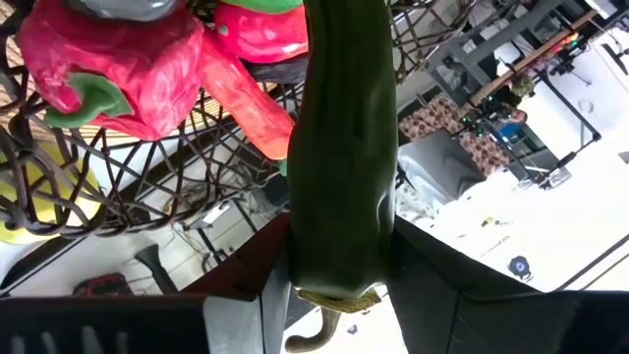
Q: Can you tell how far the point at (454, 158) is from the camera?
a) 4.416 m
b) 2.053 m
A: a)
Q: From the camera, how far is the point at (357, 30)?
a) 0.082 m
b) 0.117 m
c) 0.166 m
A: a)
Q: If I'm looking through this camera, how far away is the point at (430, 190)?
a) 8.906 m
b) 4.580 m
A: b)
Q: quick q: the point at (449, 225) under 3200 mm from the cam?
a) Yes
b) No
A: b)
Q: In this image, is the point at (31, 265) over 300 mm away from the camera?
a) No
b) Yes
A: b)
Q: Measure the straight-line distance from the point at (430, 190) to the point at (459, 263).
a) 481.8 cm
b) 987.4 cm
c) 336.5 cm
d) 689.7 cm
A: a)
